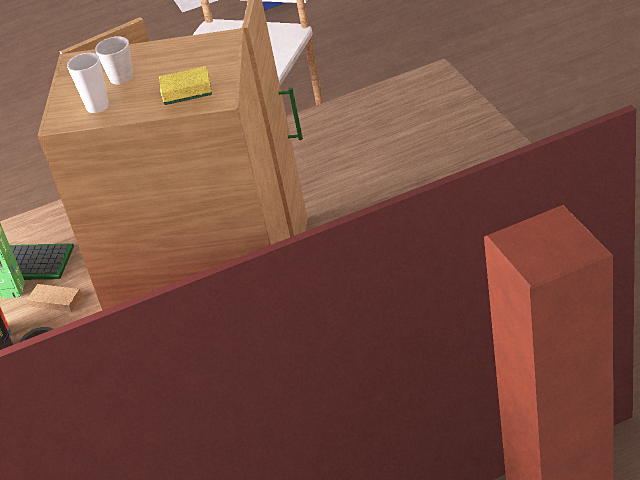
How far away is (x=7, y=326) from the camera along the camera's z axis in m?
3.10

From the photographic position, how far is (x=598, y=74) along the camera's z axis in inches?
185.55

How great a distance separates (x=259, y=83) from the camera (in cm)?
276.9

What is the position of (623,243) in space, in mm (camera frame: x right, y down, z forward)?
(737, 9, 3015)

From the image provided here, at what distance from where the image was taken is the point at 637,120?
4460mm

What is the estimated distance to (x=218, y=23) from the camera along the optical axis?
4.53 m

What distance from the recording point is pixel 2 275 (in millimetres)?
3167

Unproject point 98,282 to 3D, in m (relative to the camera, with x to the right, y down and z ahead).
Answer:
(-0.487, 0.094, 2.731)

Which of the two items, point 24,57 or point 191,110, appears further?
point 24,57

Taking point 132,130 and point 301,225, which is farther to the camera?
point 301,225

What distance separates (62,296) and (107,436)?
1.830 feet

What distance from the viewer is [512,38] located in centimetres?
499.5

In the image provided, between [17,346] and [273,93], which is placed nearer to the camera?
[17,346]

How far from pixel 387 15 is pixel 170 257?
9.329ft

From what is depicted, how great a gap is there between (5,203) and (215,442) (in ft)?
7.01

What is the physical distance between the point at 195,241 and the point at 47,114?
0.41 m

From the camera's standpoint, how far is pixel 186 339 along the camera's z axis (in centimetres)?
264.4
